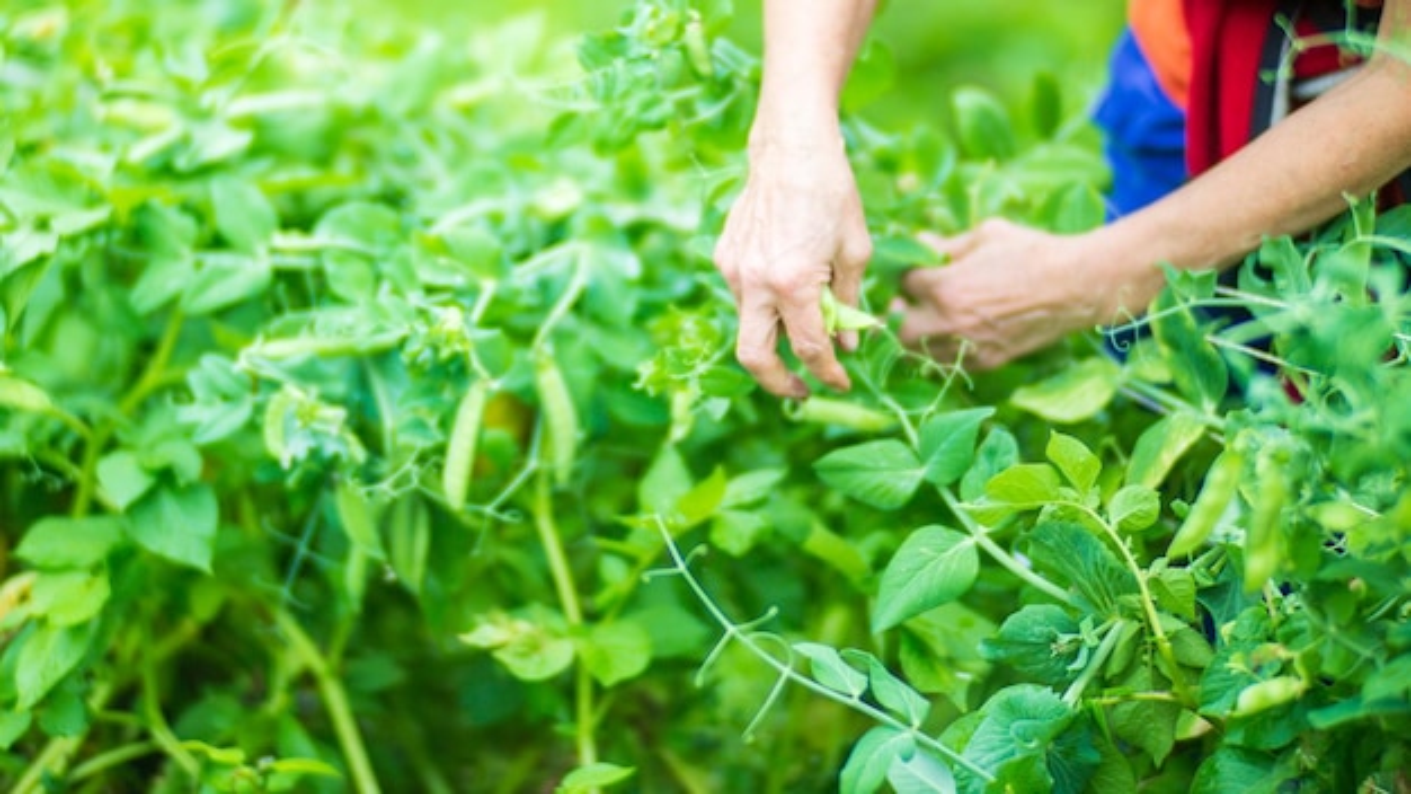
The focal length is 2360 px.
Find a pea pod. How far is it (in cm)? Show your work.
Location: (1265, 522)
Endpoints: (1256, 589), (1274, 452)
Apparent size = √((1274 - 1256)² + (589 - 452)²) = 138 px
Actual size ≈ 7.5 cm
Distance = focal length × actual size / apparent size = 2360 × 7.5 / 138 = 128.3 cm
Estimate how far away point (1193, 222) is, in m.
1.59
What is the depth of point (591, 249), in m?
1.84
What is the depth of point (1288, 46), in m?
1.60
